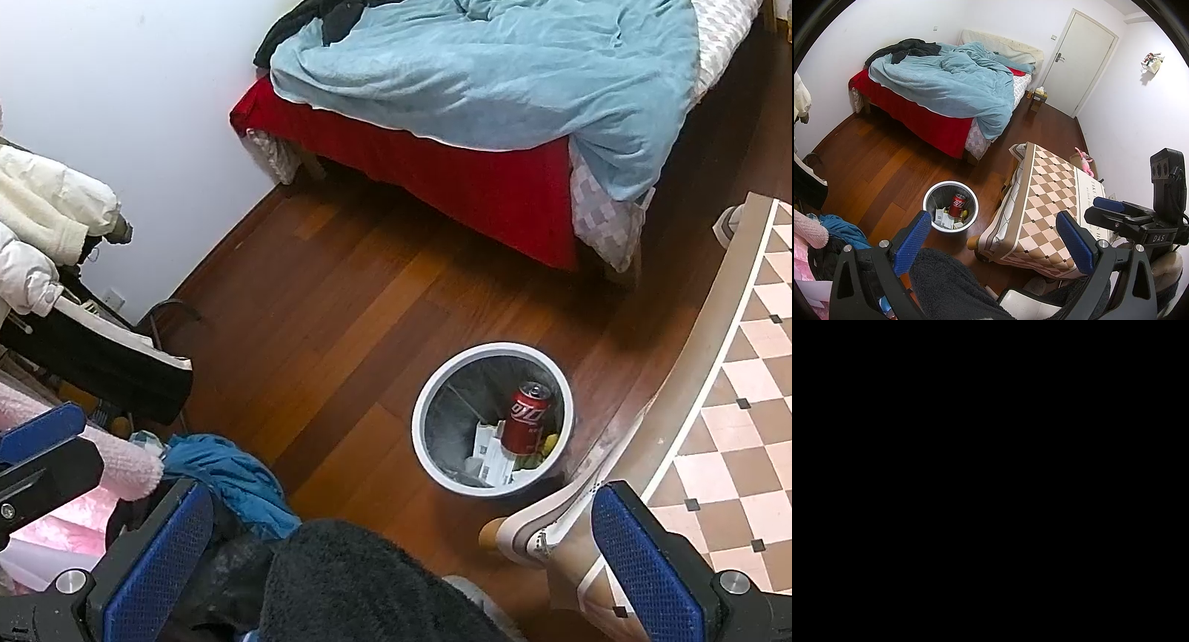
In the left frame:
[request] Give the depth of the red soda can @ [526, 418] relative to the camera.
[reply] 0.684 metres.
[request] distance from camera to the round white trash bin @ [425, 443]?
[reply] 0.685 metres.
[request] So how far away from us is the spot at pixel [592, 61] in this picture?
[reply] 0.620 metres.
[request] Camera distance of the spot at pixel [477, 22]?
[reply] 0.965 metres.
